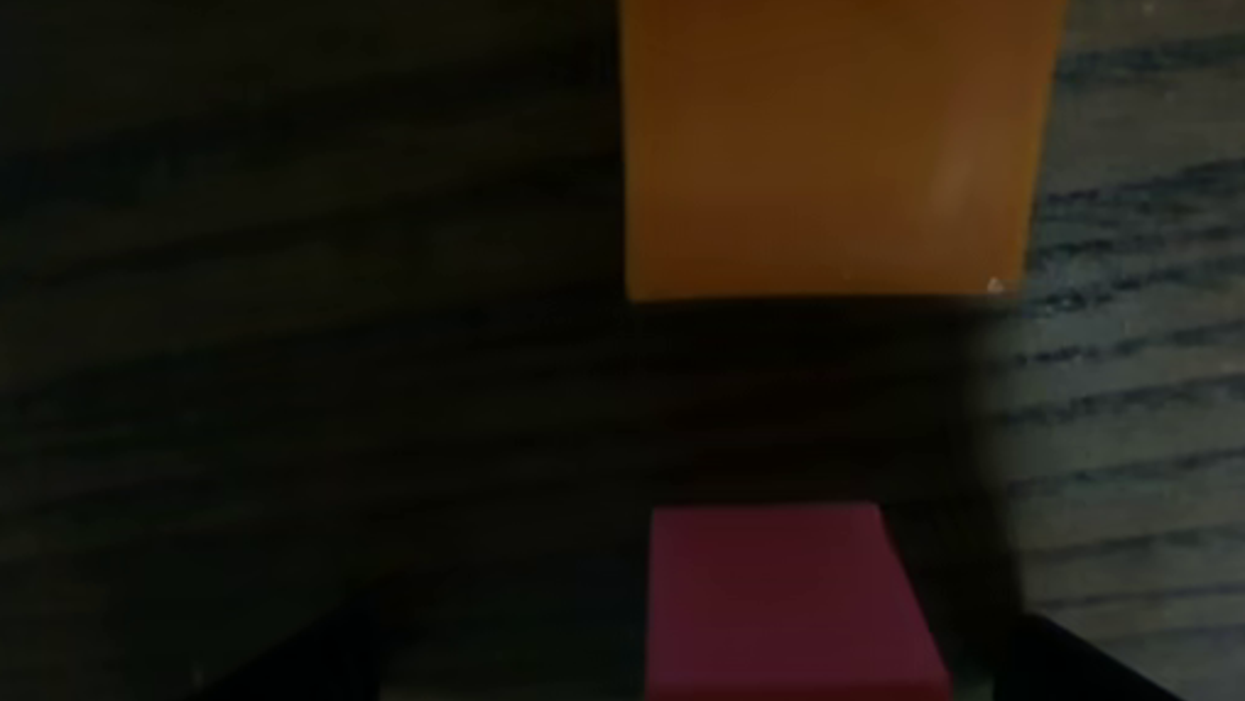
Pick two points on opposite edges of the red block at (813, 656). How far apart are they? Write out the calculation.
True size ≈ 2.4 cm
Endpoints: (648, 656), (937, 656)
Apparent size = 937 - 648 = 289 px
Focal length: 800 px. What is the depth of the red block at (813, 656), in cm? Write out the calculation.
Distance = focal length · true size / apparent size = 800 · 2.4 / 289 = 6.6 cm
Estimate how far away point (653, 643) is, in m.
0.068
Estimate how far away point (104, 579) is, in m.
0.091
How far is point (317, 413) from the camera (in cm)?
8.3
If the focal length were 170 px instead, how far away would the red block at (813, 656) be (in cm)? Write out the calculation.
Distance = focal length · true size / apparent size = 170 · 2.4 / 289 = 1.4 cm
